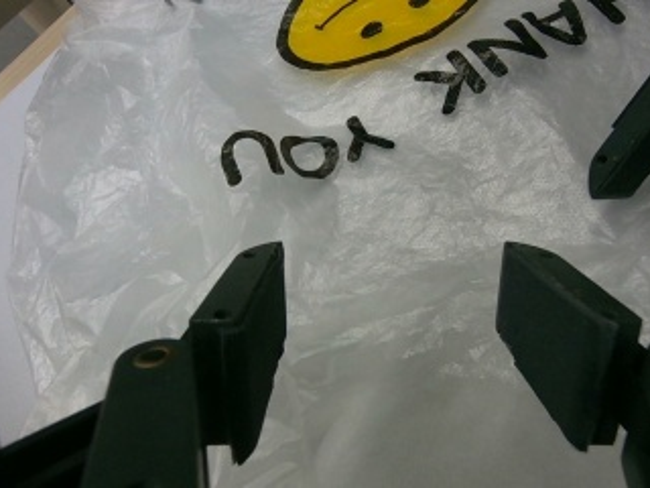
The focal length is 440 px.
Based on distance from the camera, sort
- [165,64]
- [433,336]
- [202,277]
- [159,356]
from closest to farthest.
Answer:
[159,356] → [433,336] → [202,277] → [165,64]

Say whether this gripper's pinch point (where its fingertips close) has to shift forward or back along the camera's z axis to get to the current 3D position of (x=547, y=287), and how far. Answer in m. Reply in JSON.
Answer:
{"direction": "back", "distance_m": 0.031}

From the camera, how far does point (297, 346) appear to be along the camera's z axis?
0.527ft

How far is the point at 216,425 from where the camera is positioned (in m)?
0.074

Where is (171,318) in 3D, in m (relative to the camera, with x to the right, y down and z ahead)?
(-0.063, 0.030, 0.185)

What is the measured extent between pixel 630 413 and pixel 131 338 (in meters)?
0.177

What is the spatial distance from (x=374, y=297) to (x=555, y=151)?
0.089m

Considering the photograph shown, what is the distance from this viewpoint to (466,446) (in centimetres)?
12.7

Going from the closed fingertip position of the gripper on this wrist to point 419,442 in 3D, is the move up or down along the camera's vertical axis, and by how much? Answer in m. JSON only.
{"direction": "down", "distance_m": 0.054}

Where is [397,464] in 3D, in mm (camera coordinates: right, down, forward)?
(22, 66, 131)

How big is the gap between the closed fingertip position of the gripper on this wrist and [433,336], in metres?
0.045

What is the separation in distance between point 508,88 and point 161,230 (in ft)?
0.552

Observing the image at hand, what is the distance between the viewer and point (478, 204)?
16.2cm

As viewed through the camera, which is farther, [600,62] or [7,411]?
[7,411]

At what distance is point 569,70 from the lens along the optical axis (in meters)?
0.176

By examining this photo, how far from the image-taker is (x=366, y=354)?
0.493 ft

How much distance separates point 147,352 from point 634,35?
8.40 inches

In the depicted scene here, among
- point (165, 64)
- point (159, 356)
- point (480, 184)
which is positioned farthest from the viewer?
point (165, 64)

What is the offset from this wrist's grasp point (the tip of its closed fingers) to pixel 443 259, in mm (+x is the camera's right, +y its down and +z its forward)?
(25, -1, 45)

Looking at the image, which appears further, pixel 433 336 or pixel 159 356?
pixel 433 336

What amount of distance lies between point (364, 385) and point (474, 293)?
0.048 m

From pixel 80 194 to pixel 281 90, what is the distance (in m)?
0.121

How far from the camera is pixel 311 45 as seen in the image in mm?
238

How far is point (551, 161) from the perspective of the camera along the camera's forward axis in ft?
0.525

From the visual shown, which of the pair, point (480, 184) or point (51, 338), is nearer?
point (480, 184)

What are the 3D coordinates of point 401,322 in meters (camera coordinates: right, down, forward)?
(0.027, 0.027, 0.151)

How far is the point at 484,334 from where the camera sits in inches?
5.50
